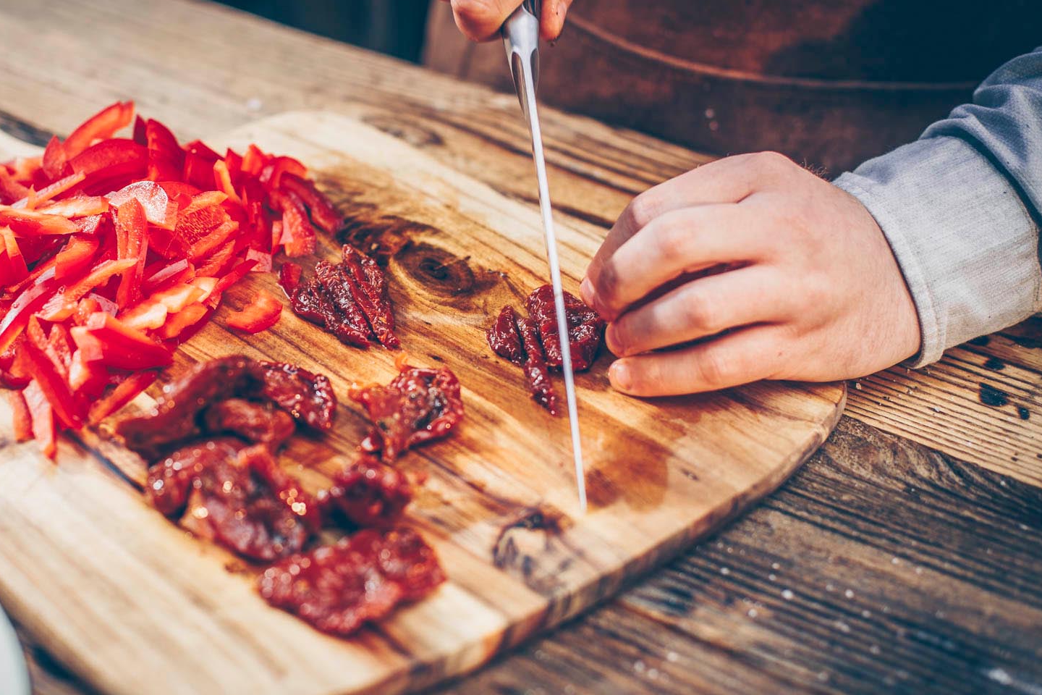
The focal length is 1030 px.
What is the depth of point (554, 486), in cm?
38.0
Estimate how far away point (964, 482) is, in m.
0.40
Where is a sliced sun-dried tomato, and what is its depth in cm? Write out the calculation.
Location: (412, 410)
Edge pixels: (363, 441), (457, 384)
Apparent size = √((457 - 363)² + (441 - 384)²) = 110 px
Real size ≈ 4.3 cm
Depth = focal length · real size / apparent size = 1030 · 4.3 / 110 = 40.3 cm
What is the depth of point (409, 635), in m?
0.33
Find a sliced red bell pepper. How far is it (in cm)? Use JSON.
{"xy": [22, 219], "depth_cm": 44.7}
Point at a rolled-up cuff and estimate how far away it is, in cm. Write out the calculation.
Location: (952, 240)
Edge pixels: (905, 145), (1002, 326)
Apparent size = √((1002 - 905)² + (326 - 145)²) = 205 px
Real size ≈ 8.5 cm
Depth = focal length · real size / apparent size = 1030 · 8.5 / 205 = 42.7 cm
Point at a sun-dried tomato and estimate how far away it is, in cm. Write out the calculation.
Location: (353, 579)
Edge pixels: (263, 597), (438, 561)
Apparent size = √((438 - 263)² + (597 - 561)²) = 179 px
Real size ≈ 5.9 cm
Depth = focal length · real size / apparent size = 1030 · 5.9 / 179 = 33.9 cm
